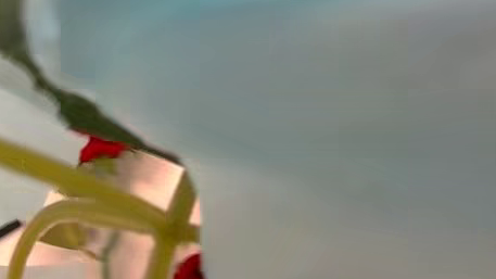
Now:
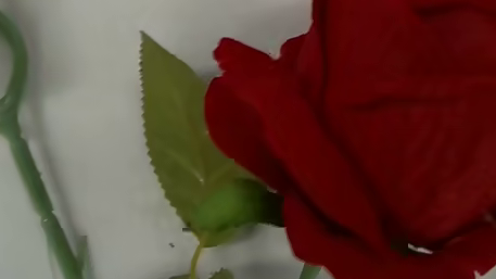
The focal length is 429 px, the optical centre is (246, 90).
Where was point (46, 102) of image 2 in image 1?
[120, 252]
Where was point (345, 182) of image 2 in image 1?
out of view
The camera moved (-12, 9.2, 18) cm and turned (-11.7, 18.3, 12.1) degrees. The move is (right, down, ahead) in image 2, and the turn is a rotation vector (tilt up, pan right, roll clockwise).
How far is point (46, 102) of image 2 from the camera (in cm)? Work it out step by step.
Same point in image 1: (120, 252)
Lens distortion: small
Corrected for the turn = (120, 252) rotated by (11.7, -18.3, -12.1) degrees = (-2, 213)
Disparity in y = 213 - 102 = 111 px
Pixels from centre = 213 - 90 = 123 px
Depth = (focal length * move down - pixels from centre * move ahead) / disparity = (429 * 9.2 - 123 * 18) / 111 = (3946.8 - 2214) / 111 = 1732.8 / 111 = 15.6 cm
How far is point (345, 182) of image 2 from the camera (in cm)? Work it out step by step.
Same point in image 1: out of view, so can't triangulate
Estimated depth ≈ 7.6 cm
